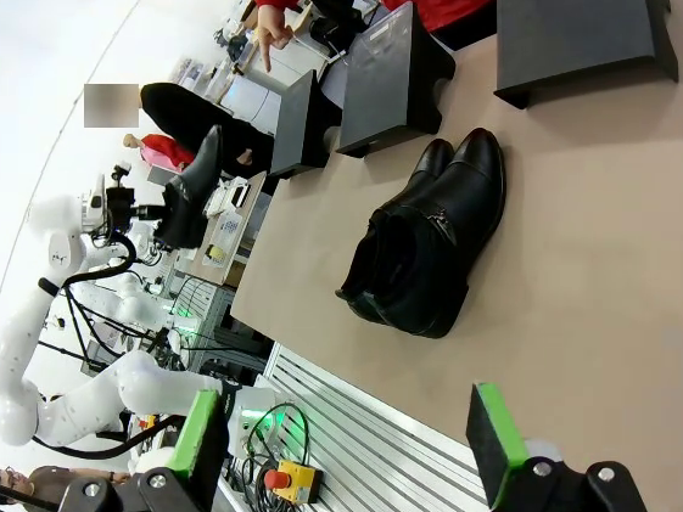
1. Estimate depth: the spot at (397, 124). (in inches)
25.8
2. How far into the scene is the spot at (666, 273), counting from the camera in inches?
11.5
3. How far do you reckon the spot at (588, 221) is from the spot at (163, 387) in inches?
35.0
4. Could you tell me how far apart the spot at (527, 66) and the spot at (537, 266) really are in inches?
8.9
5. Please report the distance between the lens and the spot at (332, 445). (in inches)
31.9
6. Tell me the distance from the camera to the spot at (588, 221). (in inches)
14.9
